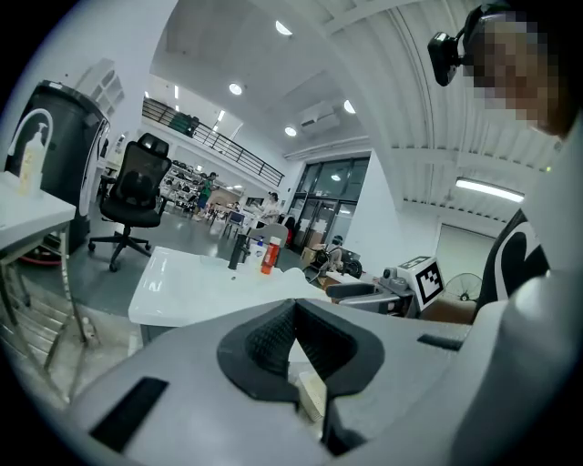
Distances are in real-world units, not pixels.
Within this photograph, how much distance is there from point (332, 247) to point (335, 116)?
470.5 centimetres

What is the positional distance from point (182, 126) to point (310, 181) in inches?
240.75

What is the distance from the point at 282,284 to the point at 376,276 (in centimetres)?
344.7

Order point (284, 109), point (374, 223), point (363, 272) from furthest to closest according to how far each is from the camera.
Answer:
point (284, 109) > point (374, 223) > point (363, 272)

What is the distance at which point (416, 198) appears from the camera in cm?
269.1

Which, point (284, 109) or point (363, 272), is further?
point (284, 109)

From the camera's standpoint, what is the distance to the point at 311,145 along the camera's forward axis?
6138mm

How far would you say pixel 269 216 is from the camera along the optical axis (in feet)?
11.13

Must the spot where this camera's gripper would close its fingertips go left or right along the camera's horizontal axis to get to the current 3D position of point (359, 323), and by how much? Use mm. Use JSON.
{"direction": "right", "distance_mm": 28}

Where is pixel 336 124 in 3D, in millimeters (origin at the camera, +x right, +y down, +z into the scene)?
(1663, -4043, 4320)

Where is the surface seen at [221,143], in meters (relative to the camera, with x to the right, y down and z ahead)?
(-3.255, -4.036, 5.311)

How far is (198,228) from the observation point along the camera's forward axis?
3.03 m

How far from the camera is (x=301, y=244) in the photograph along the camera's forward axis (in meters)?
5.64

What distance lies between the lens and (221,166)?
5.39 meters

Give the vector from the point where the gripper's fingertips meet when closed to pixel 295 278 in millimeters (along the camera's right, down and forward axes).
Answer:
(8, 194, 586)

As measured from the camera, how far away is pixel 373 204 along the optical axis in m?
3.74

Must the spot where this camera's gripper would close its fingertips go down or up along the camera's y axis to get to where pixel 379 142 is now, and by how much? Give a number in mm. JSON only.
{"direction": "up", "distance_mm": 1303}

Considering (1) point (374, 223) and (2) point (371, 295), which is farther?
(1) point (374, 223)

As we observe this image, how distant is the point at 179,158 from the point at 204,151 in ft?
3.50

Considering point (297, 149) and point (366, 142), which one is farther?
point (297, 149)

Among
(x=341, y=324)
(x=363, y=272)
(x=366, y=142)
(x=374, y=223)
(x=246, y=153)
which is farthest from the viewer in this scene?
(x=246, y=153)

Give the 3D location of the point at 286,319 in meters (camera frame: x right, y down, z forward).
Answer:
(-0.004, 0.060, 0.084)

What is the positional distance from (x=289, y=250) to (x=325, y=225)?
1.75 metres

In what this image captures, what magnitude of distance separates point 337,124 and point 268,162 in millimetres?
3910

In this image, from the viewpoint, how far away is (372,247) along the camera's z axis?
3.46 metres

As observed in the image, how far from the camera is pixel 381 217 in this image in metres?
3.47

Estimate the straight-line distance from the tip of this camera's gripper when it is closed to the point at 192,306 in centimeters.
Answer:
36.2
